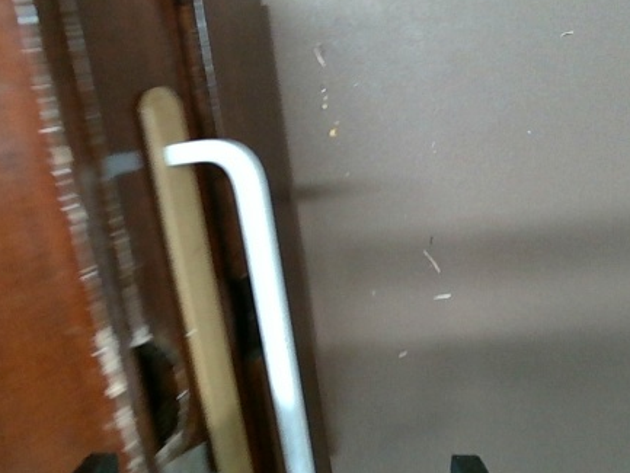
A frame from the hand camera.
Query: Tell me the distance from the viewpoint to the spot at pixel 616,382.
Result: 13.5 in
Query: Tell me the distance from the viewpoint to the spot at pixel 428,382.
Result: 14.5 in
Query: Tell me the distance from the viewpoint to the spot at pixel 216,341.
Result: 8.1 in
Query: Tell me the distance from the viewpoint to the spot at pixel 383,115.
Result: 13.3 in
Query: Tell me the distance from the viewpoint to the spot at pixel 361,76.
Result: 13.2 in
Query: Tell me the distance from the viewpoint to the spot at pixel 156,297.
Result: 7.2 in
